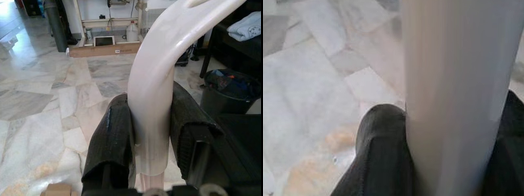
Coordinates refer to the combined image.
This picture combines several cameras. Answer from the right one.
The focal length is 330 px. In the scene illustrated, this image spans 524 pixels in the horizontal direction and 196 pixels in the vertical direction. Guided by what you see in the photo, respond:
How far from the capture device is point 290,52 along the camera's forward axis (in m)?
1.146

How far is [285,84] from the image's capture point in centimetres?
105.3

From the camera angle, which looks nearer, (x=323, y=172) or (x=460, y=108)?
(x=460, y=108)

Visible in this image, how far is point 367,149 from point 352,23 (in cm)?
121.0

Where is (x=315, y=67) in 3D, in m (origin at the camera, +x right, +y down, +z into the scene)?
(-0.252, -0.099, 1.098)

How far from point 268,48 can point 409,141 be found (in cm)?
117.8

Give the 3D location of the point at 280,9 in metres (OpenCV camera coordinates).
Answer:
(-0.429, -0.337, 1.295)

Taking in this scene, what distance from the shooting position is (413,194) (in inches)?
3.14

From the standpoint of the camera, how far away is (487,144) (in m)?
0.068

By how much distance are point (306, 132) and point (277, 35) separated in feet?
1.430

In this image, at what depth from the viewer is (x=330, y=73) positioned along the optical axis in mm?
1082

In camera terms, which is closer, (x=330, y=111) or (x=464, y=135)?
(x=464, y=135)

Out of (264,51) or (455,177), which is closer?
(455,177)

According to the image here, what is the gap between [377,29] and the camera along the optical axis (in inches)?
47.83

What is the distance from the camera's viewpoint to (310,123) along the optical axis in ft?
3.162

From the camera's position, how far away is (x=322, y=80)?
106.3cm
